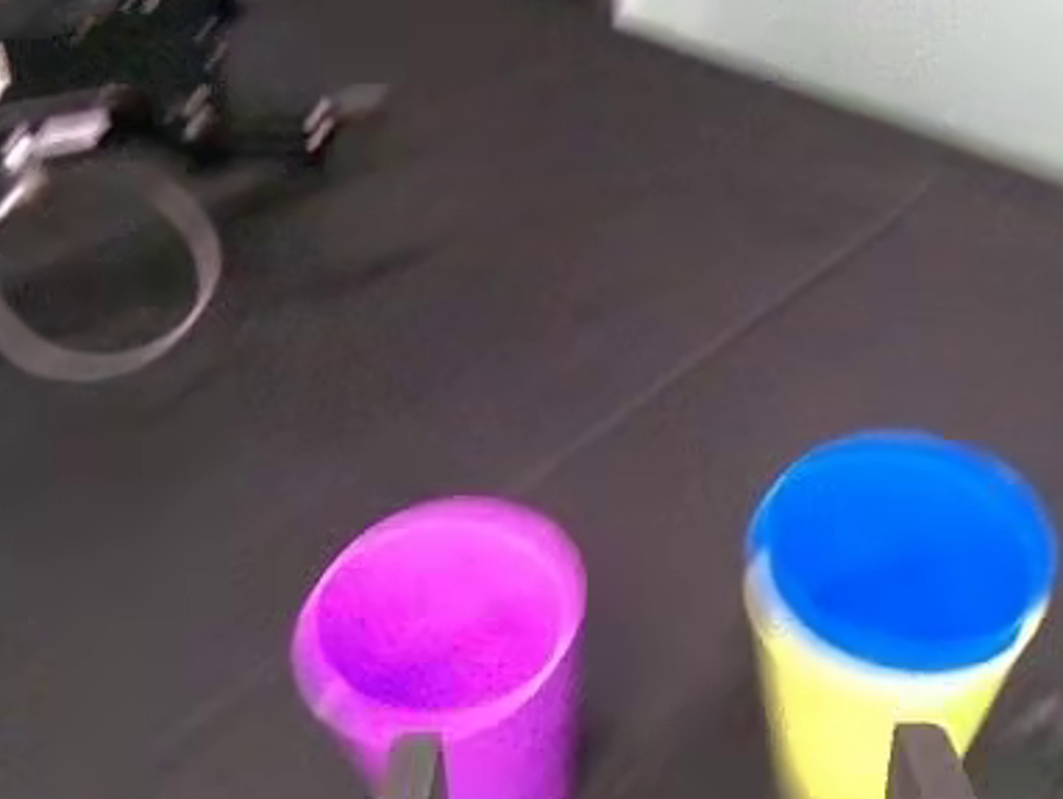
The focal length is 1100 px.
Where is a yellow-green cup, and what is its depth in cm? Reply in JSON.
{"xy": [900, 577], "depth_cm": 27.7}
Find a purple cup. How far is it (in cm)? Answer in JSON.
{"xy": [441, 625], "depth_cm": 29.5}
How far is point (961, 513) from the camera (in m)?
0.260
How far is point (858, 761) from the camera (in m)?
0.254
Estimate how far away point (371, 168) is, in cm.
58.4
